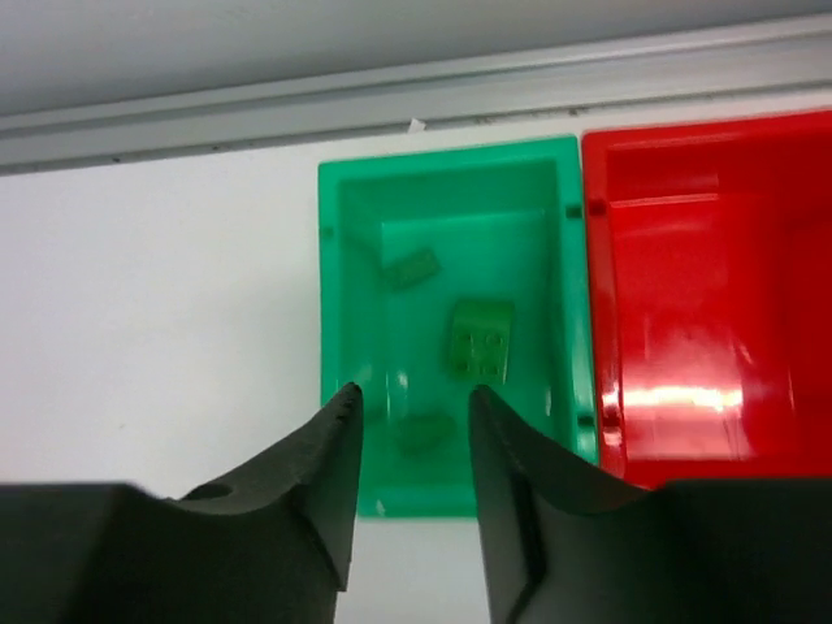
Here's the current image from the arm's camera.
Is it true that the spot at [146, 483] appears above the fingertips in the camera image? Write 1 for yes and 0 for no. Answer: 0.
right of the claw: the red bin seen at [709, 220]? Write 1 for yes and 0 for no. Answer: 1
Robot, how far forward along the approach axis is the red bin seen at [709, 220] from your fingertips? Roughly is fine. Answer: Looks like 14 cm.
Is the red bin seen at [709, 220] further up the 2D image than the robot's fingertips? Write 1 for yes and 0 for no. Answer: 1.
